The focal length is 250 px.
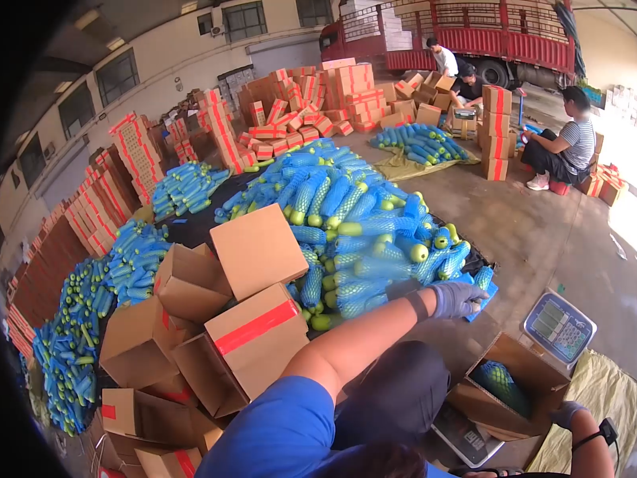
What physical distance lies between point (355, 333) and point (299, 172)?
0.962 meters

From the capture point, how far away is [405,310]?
0.393 m

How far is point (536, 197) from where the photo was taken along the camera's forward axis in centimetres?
117.8

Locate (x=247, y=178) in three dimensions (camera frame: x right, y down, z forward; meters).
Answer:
(-0.783, -0.648, 2.510)

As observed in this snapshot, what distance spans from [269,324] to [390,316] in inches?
15.30

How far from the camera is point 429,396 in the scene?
0.364m

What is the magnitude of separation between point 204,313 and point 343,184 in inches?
31.23

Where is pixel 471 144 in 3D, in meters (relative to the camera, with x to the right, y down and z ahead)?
(1.493, -0.980, 1.973)

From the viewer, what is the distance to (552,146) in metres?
0.966

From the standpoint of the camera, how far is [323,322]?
96.1cm

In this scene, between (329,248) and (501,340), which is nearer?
(501,340)

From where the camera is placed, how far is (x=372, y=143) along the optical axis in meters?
2.192

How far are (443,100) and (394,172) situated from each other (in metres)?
1.473

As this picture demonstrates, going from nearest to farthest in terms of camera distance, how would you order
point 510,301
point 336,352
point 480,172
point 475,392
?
point 336,352, point 475,392, point 510,301, point 480,172

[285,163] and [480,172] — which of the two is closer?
[285,163]

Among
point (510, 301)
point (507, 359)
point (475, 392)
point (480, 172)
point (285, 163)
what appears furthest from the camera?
point (480, 172)

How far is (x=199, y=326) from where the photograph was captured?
849mm

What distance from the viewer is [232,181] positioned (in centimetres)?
245.6

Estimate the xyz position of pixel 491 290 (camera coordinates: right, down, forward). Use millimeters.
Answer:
(759, 231, 870)

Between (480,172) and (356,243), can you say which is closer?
(356,243)

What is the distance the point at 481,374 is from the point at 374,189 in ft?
2.890

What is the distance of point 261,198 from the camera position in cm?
136.8

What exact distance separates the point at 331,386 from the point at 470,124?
2534mm
